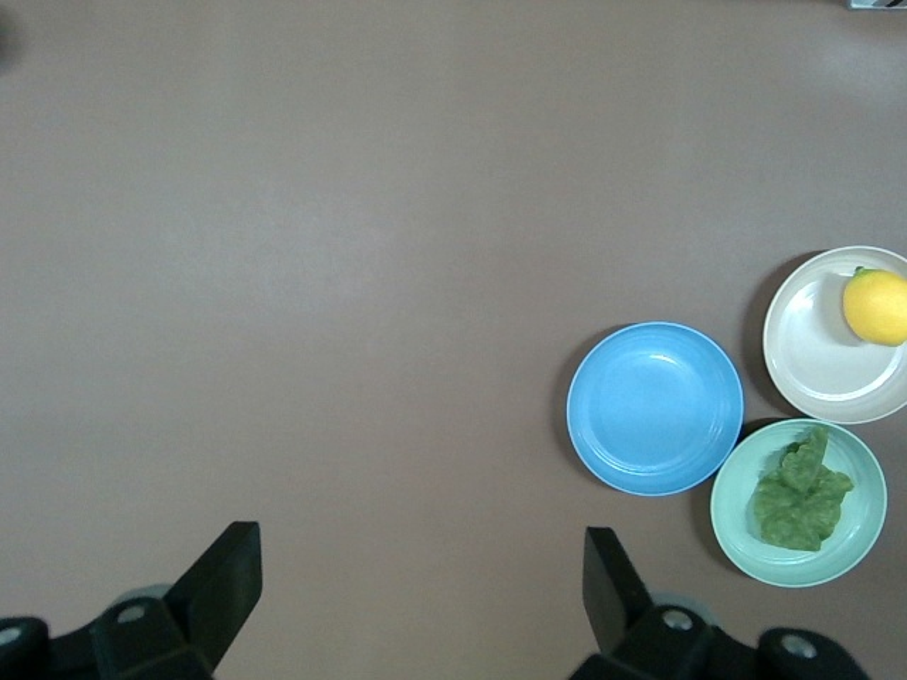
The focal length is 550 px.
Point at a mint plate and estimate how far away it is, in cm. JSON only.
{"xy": [851, 560], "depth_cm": 62.6}
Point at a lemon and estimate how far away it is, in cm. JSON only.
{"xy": [877, 306], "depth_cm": 56.2}
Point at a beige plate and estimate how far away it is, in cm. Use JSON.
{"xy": [815, 356], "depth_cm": 61.9}
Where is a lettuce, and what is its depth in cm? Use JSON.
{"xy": [801, 490], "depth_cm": 62.4}
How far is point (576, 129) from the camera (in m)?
0.614
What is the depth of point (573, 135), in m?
0.615
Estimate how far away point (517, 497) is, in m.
0.651
